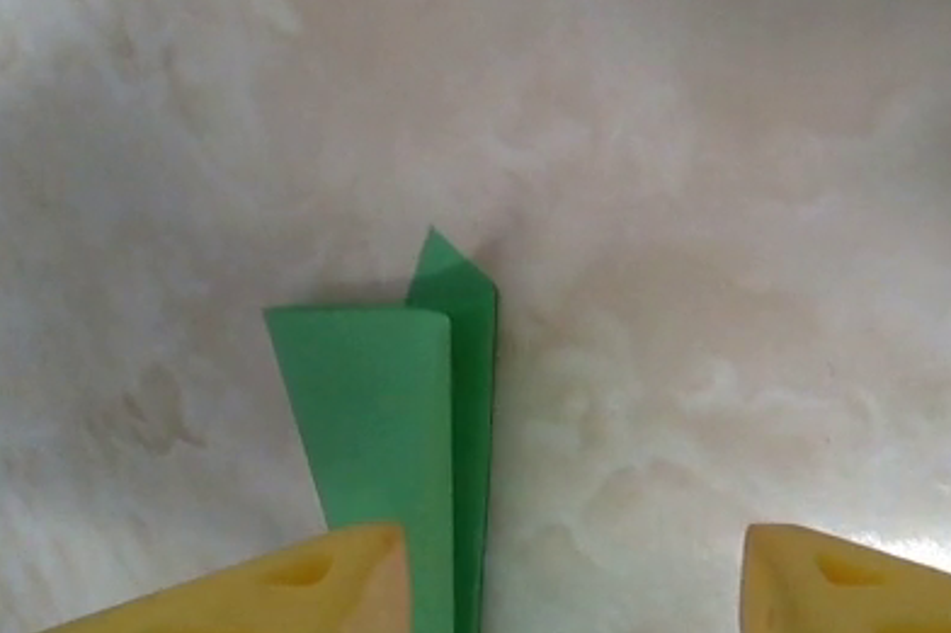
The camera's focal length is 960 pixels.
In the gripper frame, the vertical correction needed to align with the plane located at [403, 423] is 54 millimetres down.
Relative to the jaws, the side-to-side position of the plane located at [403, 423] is 35 millimetres to the left.
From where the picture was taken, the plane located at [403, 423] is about 198 millimetres away.
